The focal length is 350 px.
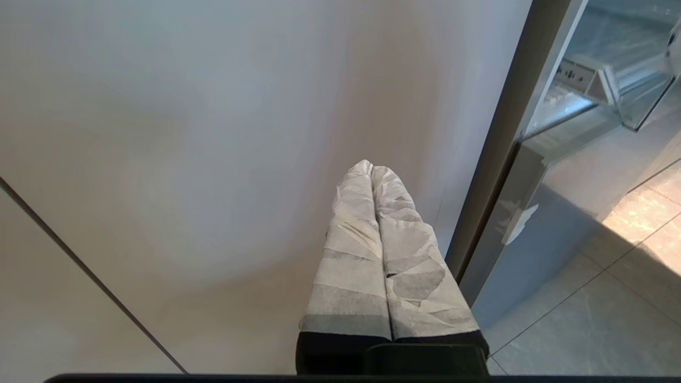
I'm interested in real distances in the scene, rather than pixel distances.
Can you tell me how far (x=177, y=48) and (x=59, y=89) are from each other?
7.8cm

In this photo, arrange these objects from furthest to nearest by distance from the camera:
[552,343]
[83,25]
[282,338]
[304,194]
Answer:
[552,343] → [282,338] → [304,194] → [83,25]

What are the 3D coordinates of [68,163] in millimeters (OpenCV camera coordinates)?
(-199, -23, 251)

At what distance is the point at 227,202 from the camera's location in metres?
0.353

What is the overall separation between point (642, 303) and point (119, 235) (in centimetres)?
161.9

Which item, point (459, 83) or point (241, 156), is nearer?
point (241, 156)

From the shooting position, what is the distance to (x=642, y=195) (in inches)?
62.42

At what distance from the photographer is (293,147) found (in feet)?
1.160

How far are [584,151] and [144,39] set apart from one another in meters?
0.632

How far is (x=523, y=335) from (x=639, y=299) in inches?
19.27

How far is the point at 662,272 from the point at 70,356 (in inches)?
70.92

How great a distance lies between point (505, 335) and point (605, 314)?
38.5cm

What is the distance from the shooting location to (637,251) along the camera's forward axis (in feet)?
4.536

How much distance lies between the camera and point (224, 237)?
1.254 feet

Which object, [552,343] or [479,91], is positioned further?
[552,343]

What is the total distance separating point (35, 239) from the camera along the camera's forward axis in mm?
274

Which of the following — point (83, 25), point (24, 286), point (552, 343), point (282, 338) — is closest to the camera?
point (83, 25)

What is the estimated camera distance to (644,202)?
5.125 ft

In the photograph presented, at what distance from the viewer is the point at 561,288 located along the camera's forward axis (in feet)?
4.169

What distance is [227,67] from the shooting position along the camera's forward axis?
0.882 feet

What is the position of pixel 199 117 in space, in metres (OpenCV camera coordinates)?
(-0.115, -0.063, 0.282)

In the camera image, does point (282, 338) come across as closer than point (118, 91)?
No

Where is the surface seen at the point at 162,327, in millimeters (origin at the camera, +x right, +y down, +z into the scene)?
(-220, 165, 424)
